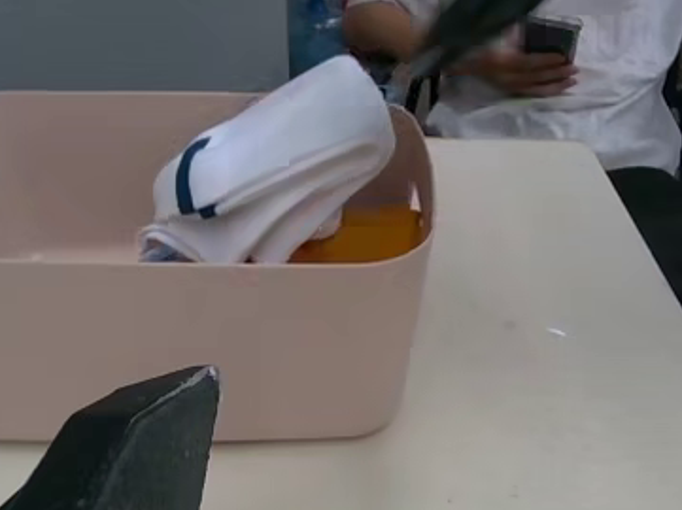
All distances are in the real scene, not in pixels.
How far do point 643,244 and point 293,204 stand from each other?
0.253m

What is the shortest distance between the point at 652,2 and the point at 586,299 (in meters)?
0.690

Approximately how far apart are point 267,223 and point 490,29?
0.424 feet

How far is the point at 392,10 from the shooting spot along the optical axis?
40.51 inches

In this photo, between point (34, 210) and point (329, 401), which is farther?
point (34, 210)

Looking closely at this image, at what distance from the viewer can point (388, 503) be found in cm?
29.2

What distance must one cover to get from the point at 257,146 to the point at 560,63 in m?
0.647

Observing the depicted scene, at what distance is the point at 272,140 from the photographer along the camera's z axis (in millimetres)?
315

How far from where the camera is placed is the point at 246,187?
0.307 m

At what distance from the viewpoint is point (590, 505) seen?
0.285 meters

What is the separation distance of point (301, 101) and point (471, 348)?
14.8 centimetres

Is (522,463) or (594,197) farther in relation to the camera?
(594,197)

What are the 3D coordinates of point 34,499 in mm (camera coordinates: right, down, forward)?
(-27, 21, 66)

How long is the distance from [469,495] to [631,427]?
0.283 feet

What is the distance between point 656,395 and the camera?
337mm

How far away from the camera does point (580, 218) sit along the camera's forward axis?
1.604ft

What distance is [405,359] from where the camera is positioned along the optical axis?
0.304 meters

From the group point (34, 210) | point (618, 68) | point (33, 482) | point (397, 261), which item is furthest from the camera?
point (618, 68)

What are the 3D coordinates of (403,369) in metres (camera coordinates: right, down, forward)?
(0.026, 0.048, 0.307)

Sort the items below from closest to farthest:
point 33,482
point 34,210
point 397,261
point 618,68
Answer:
point 33,482 < point 397,261 < point 34,210 < point 618,68

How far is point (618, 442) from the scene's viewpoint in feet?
1.027

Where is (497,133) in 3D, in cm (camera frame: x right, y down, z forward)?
(21.1, -16.2, 99.6)

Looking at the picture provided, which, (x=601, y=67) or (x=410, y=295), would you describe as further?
(x=601, y=67)
